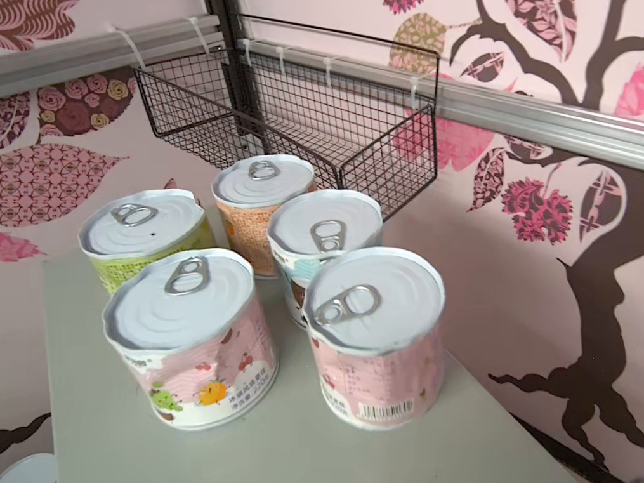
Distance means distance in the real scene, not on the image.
what is distance between the spot at pixel x=343, y=382 and the spot at pixel x=319, y=110
Round it.
=> 19 inches
what is distance between the spot at pixel x=478, y=239 and the spot at pixel x=322, y=84
Round it.
=> 11 inches
what is distance between the spot at pixel x=143, y=330 and the spot at pixel x=634, y=51
Round it.
=> 16 inches
the depth at the spot at pixel x=478, y=239? Round it.
=> 21 inches
Order the spot at pixel x=403, y=434 and the spot at pixel x=634, y=51 by distance to the camera: which is closest?
=> the spot at pixel x=403, y=434
Please compare the spot at pixel x=319, y=110 and the spot at pixel x=343, y=382 and say which is nearer to the camera.
=> the spot at pixel x=343, y=382
